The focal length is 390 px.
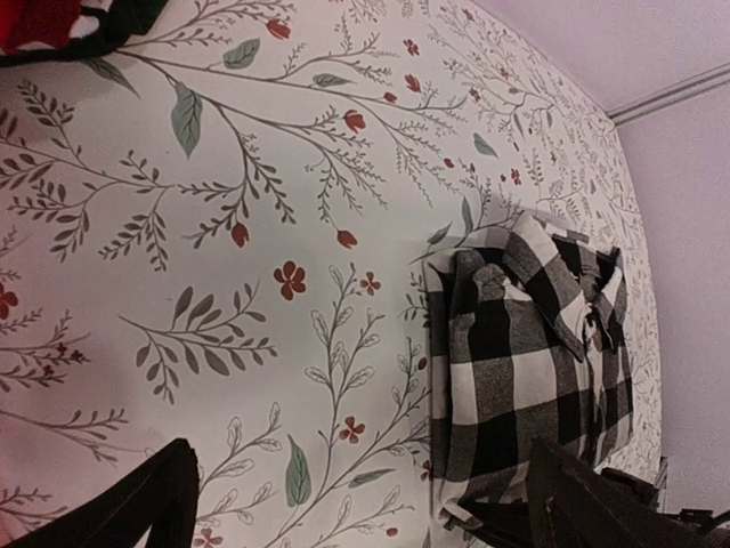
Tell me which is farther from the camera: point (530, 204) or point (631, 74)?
point (631, 74)

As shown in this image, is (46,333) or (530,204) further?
(530,204)

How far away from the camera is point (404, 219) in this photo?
0.226 m

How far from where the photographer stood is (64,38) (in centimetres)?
8.5

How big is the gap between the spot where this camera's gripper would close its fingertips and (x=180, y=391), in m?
0.085

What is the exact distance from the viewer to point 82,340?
11.9 centimetres

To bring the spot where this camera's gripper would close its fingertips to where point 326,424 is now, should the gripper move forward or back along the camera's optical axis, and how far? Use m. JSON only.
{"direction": "forward", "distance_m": 0.079}

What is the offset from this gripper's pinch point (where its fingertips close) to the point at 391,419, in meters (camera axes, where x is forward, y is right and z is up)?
(0.101, 0.016, -0.028)

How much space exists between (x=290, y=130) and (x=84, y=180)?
10.5 centimetres

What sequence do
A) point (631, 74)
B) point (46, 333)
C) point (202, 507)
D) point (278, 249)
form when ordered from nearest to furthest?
point (46, 333) < point (202, 507) < point (278, 249) < point (631, 74)

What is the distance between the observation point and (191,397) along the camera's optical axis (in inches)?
5.53

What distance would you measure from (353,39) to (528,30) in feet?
1.197

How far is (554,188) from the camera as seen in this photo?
36.7cm

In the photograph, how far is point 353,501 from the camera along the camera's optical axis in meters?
0.172

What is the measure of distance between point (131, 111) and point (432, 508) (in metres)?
0.264

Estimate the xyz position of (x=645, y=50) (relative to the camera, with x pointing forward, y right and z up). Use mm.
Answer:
(454, 468, 359)

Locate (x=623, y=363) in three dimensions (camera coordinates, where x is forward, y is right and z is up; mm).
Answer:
(307, 251, -91)

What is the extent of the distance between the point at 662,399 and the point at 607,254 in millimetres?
552

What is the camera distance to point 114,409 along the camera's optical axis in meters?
0.121

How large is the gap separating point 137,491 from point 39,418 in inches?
3.26

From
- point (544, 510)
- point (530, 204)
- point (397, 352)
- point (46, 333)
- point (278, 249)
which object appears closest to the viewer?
point (544, 510)

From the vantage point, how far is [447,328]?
8.99 inches

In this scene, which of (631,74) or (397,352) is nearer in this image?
(397,352)

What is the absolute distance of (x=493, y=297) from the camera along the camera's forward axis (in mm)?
225

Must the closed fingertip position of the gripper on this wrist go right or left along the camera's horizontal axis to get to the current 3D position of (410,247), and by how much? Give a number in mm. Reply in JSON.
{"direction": "right", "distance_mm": 28}

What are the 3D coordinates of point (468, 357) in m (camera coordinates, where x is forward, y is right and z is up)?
(0.207, 0.059, -0.050)
